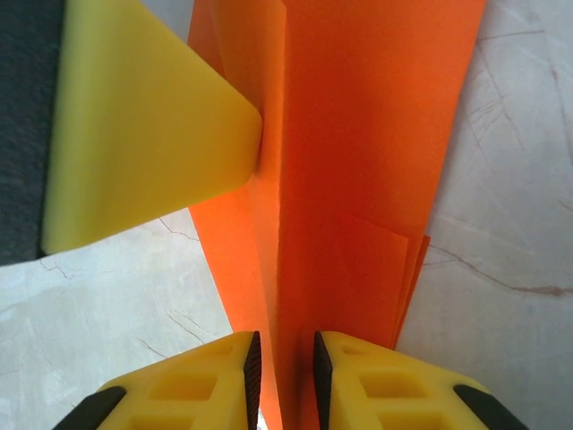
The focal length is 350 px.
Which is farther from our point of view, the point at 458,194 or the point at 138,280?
the point at 138,280

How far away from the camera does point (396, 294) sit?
83 millimetres

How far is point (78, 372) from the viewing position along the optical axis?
0.174 meters

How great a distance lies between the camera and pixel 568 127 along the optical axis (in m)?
0.064

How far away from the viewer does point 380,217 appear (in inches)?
3.29

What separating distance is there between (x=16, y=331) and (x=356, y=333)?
23.0 cm

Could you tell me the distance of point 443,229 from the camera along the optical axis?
3.04 inches

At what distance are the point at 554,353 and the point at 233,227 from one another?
8.3 cm

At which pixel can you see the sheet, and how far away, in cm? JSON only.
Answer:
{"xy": [358, 134], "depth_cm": 8.5}

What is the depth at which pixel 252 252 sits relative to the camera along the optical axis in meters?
0.105

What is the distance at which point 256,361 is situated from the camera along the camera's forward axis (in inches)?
3.38

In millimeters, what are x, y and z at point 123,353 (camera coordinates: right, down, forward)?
(-69, 59, 151)

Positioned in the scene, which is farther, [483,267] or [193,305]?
[193,305]

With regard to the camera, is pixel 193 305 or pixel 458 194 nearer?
pixel 458 194

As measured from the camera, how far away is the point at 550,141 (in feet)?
0.217

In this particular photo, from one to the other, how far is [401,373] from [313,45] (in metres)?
0.079

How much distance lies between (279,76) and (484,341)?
80 millimetres

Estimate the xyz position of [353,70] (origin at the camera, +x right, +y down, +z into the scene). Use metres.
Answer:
(0.017, -0.035, 0.084)
